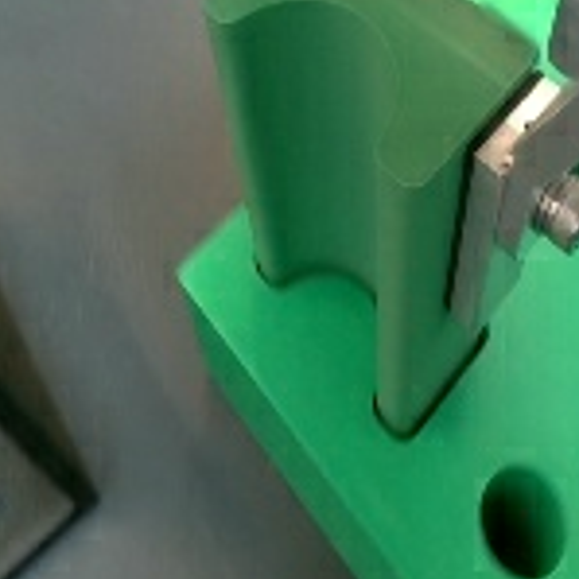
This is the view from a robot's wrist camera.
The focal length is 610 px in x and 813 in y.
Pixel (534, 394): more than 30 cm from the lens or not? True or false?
false

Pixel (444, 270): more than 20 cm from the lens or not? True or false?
false

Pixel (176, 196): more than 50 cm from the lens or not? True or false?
false

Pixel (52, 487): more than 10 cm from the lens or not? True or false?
true

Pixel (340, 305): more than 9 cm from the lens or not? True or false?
true

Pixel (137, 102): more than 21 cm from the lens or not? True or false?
true

